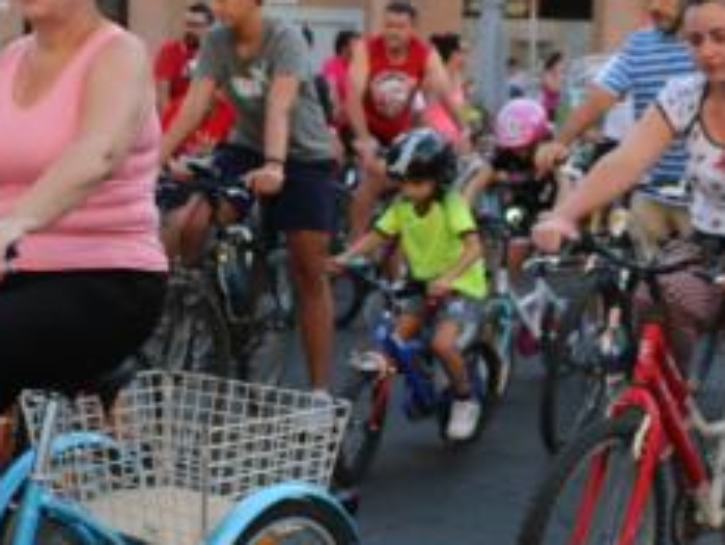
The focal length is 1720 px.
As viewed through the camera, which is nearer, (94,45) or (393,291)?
(94,45)

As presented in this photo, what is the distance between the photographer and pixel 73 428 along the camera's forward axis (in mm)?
4261

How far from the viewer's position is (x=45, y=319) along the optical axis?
3.60 meters

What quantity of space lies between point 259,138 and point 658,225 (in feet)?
5.77

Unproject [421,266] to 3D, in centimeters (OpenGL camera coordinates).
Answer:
(25, 3, -726)

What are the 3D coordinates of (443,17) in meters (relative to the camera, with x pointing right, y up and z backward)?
(1.39, 4.40, -29.69)

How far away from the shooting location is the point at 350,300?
1094 cm

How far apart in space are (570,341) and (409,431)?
832mm

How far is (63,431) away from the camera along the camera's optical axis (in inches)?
164

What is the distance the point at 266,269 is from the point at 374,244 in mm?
875

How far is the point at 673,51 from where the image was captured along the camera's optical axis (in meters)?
7.77

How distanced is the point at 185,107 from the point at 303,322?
1094mm

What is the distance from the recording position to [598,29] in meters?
29.5

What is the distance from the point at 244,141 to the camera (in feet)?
25.1

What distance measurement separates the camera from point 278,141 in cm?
705

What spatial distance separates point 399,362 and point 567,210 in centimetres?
256

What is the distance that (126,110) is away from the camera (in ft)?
12.2

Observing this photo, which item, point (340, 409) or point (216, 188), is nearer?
point (340, 409)

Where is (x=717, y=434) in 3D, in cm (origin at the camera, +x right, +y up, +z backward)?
(98, -45, -481)

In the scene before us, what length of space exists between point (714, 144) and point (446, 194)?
254 centimetres
